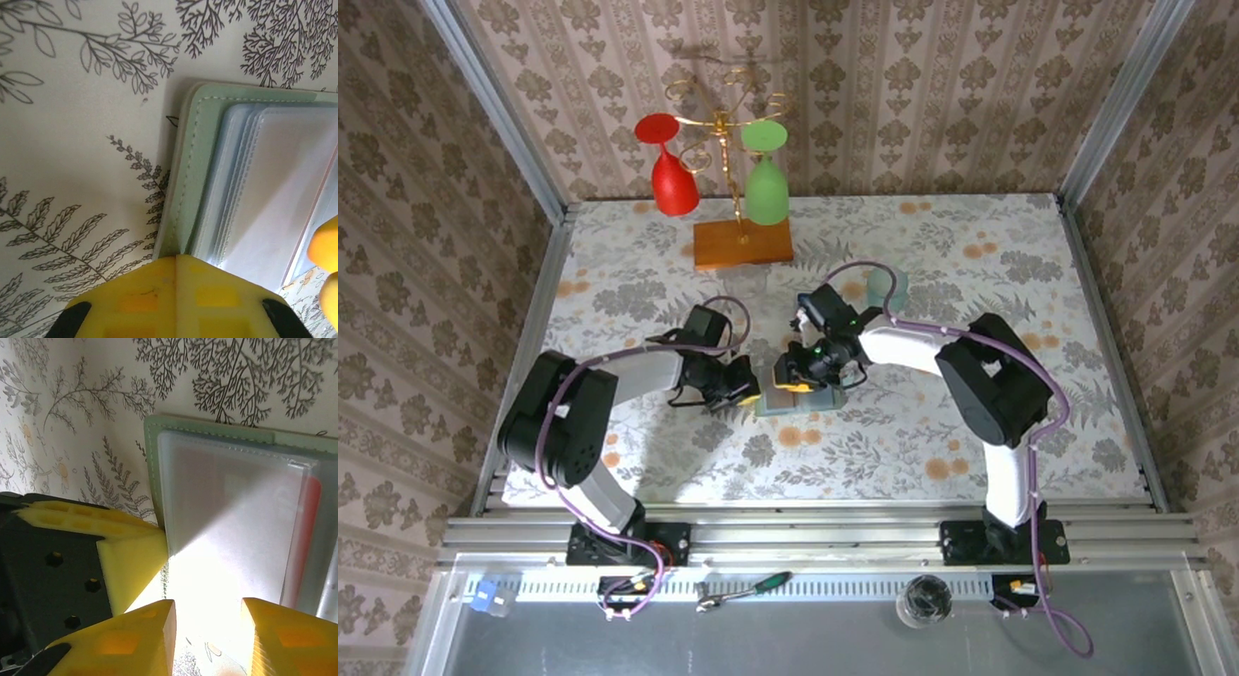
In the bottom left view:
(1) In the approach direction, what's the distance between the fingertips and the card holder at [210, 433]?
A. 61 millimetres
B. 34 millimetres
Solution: B
